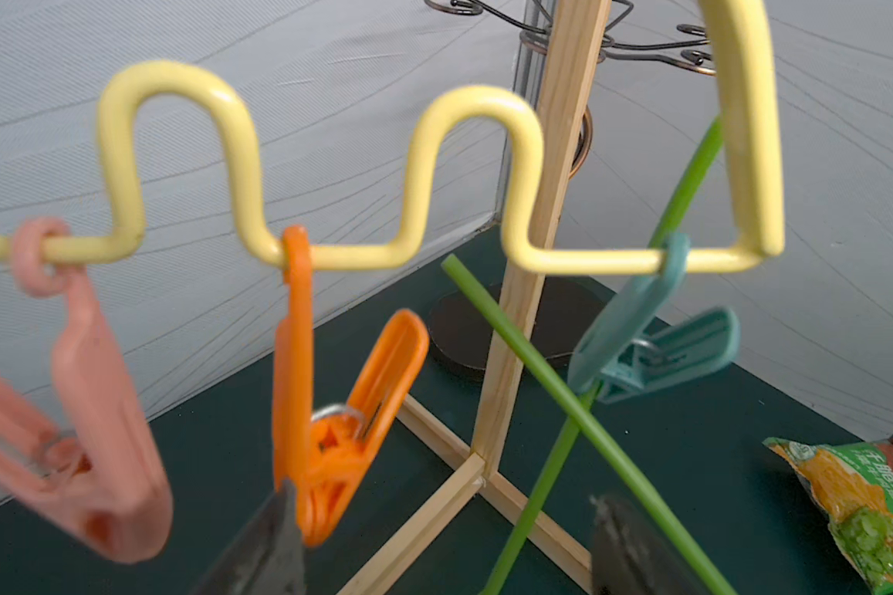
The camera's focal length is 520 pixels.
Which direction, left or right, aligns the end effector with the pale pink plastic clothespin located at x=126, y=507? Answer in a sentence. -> In this image, the pale pink plastic clothespin located at x=126, y=507 sits on the gripper's left.
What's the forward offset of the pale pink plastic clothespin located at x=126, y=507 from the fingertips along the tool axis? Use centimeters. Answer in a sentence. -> Counting only the direction the gripper points, the pale pink plastic clothespin located at x=126, y=507 is ahead of the jaw tips by 1.0 cm.
